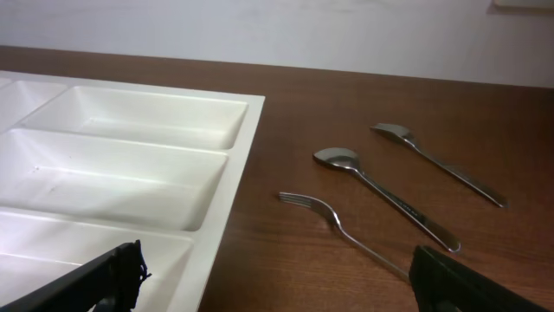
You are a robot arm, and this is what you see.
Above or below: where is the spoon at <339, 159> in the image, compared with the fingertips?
In the image, the spoon at <339, 159> is above the fingertips.
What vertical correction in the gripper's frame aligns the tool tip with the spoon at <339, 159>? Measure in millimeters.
Move 79 millimetres down.
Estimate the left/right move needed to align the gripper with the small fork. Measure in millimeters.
My estimate is 46 millimetres to the right.
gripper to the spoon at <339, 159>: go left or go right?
I'd say right.
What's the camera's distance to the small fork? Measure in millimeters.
The small fork sits about 305 millimetres away.
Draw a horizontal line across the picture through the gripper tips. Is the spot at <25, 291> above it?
No.
